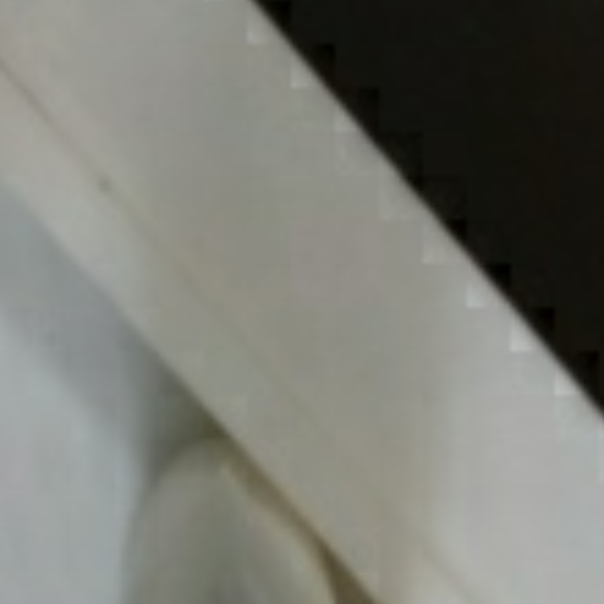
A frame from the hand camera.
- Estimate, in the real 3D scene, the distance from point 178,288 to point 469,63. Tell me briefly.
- 0.054 metres
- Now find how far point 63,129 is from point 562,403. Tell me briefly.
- Around 0.066 metres.
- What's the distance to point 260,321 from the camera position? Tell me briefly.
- Roughly 0.110 metres from the viewpoint.
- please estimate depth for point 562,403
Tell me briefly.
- Close to 0.115 metres.
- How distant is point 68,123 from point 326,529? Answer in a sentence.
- My estimate is 0.044 metres.
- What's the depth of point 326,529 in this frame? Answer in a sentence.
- It's 0.114 metres away.
